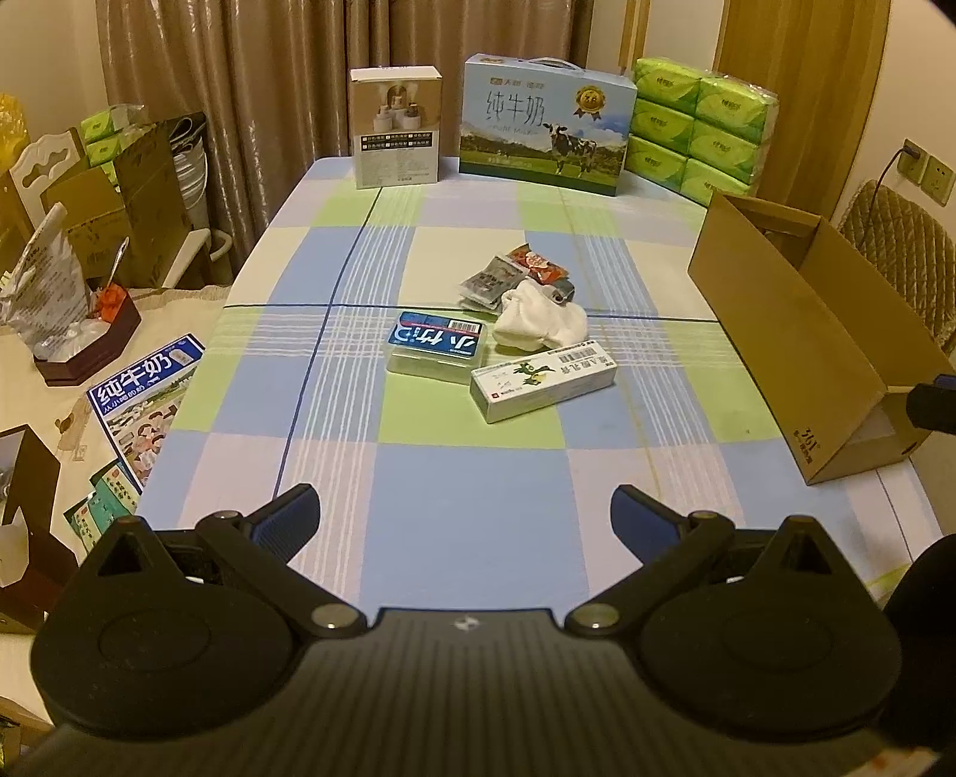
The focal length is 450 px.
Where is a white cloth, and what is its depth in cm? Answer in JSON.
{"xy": [532, 322], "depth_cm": 41.3}
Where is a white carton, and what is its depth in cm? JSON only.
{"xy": [545, 379], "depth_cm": 37.1}
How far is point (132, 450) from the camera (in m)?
0.484
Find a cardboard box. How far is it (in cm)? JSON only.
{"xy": [831, 346], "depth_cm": 29.4}
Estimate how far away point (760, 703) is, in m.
0.035
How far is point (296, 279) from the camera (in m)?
0.495
